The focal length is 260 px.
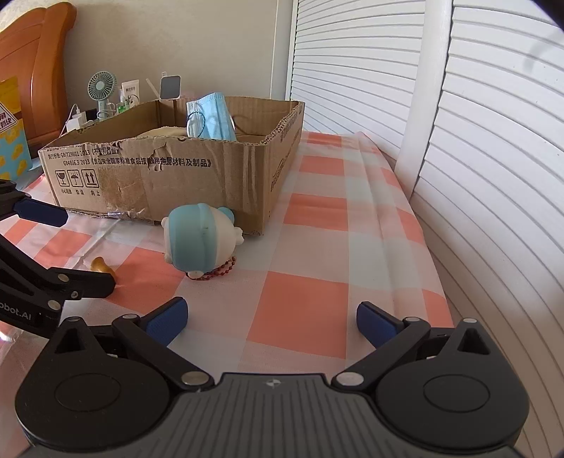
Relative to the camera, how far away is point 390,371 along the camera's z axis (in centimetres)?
5.6

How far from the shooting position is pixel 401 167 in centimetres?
33.9

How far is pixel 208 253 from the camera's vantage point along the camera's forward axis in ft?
0.512

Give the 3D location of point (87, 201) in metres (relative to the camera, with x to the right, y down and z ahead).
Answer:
(-0.186, -0.040, 0.214)

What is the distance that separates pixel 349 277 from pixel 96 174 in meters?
0.228

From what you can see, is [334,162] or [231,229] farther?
[334,162]

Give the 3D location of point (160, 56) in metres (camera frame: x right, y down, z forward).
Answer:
(-0.422, -0.698, 0.736)

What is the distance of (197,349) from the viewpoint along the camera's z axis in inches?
5.14

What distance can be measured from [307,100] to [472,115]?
2.094 feet

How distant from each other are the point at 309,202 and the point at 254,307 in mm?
132

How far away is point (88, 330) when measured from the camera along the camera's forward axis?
0.071m

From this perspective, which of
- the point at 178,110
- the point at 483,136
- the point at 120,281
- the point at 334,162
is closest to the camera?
the point at 120,281

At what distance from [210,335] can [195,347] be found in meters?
0.012

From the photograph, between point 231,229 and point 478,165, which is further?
point 478,165

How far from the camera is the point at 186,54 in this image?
0.761m

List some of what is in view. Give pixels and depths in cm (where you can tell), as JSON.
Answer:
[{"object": "small fan", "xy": [100, 87], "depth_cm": 60.3}, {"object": "blue-and-white soft toy", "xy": [201, 241], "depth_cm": 15.2}, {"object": "wooden headboard", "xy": [35, 70]}, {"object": "cardboard box", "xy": [176, 168], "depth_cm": 17.5}, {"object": "blue face mask", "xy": [211, 120], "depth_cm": 29.1}]

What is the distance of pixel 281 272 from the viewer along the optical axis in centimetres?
17.8

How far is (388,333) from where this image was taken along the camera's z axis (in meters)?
0.098
